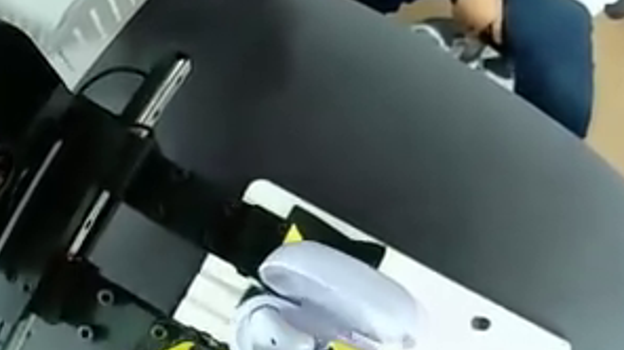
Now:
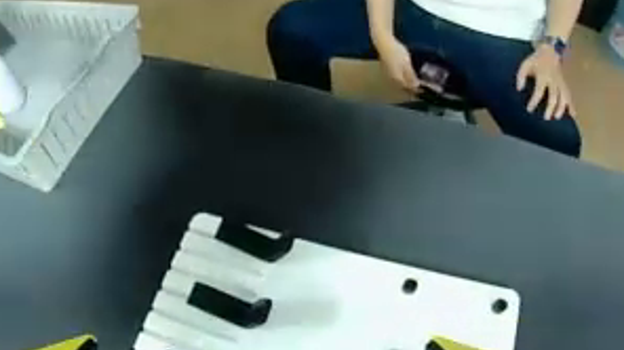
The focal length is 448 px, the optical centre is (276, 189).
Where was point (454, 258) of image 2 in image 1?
[522, 295]
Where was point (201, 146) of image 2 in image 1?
[266, 82]
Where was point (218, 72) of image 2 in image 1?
out of view
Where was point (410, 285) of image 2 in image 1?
[481, 323]
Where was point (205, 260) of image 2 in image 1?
hidden
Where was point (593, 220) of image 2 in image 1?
out of view
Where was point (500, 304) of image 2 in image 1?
out of view
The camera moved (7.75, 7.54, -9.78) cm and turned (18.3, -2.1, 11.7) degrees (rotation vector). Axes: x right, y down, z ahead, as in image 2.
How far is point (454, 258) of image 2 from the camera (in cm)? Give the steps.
Match in image 1: (522, 295)
Lens distortion: too large to triangulate
Depth by eye ≈ 36.8 cm
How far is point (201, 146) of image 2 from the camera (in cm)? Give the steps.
Match in image 1: (266, 82)
Lens distortion: small
With the camera's turn undone = (266, 82) rotated by (-18.3, 2.1, -11.7) degrees = (276, 229)
Parallax in y = 229 - 146 = 83 px
Pixels from centre = 229 - 189 = 40 px
Depth = (focal length · move down - pixels from centre · move ahead) / parallax = (448 · 7.54 - 40 · (-9.78)) / 83 = (3377.92 - (-391.2)) / 83 = 3769.12 / 83 = 45.4 cm
